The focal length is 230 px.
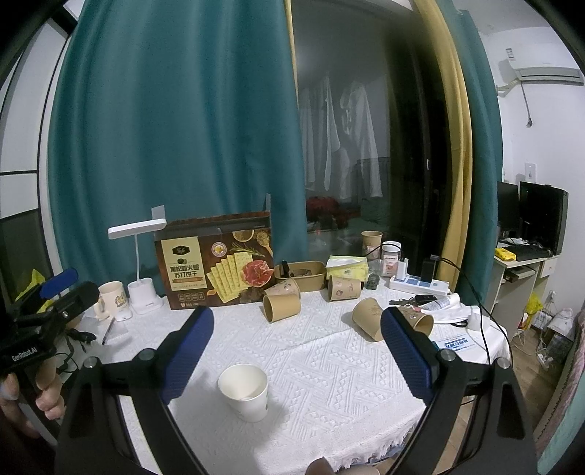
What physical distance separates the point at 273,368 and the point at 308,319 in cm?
18.2

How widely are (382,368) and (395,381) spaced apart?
0.04 m

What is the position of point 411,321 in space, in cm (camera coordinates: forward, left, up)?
(39.3, -23.2, -15.6)

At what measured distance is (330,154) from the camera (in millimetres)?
1161

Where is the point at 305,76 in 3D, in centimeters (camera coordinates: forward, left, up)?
(91.9, -4.6, 86.4)

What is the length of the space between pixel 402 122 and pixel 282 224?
0.99m

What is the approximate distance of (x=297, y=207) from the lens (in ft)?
2.21

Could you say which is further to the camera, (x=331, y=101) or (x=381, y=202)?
(x=381, y=202)

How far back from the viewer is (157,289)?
670 millimetres

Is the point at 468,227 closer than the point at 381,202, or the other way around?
the point at 468,227

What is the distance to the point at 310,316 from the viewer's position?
1.824ft

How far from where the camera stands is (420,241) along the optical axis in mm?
1112

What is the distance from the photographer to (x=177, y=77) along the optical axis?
1.555ft

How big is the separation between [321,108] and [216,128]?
694 millimetres

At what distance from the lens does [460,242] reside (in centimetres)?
87.1

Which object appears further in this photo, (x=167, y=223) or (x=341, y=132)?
(x=341, y=132)

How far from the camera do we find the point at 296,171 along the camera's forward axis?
24.79 inches

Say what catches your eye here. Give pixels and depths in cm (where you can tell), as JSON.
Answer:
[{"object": "white-clothed table", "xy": [329, 364], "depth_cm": 38.6}, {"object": "white paper cup", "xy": [244, 392], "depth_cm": 28.8}, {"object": "cracker box", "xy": [215, 263], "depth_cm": 57.6}, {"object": "brown tray", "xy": [302, 272]}]
